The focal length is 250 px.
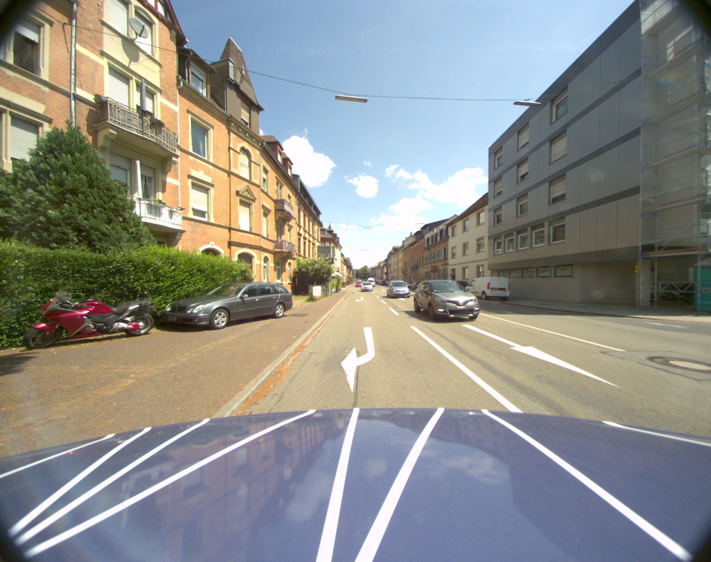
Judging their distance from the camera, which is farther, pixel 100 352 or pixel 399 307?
pixel 399 307

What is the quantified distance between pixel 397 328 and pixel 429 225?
158 ft

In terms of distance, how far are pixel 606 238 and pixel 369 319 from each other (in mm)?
13481

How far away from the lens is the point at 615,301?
14.3 meters

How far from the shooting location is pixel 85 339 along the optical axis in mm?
5646

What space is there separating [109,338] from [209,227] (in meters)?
9.24

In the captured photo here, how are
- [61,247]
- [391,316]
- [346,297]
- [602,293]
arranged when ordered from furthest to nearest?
[346,297] > [602,293] > [391,316] > [61,247]

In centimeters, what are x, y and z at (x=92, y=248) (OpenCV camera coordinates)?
(-696, -92, 657)

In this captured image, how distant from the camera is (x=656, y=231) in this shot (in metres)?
11.3

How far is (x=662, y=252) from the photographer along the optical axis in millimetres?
11594

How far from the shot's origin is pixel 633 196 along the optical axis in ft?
39.3

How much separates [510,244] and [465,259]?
945cm

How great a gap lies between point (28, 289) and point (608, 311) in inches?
786

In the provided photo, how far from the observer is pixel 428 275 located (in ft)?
165

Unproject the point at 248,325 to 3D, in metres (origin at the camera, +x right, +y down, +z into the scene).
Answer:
(-4.00, 1.53, 9.17)

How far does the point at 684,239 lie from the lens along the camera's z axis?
32.8 ft

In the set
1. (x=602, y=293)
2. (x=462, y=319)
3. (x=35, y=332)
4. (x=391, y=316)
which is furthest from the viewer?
(x=602, y=293)

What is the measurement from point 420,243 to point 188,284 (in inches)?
2089

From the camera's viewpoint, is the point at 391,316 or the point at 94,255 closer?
the point at 94,255

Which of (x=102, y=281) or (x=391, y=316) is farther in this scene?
(x=391, y=316)

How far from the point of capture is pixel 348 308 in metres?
15.5

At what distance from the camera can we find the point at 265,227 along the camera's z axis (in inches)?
754

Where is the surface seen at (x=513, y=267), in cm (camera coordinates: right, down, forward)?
(1322, -136, 2109)
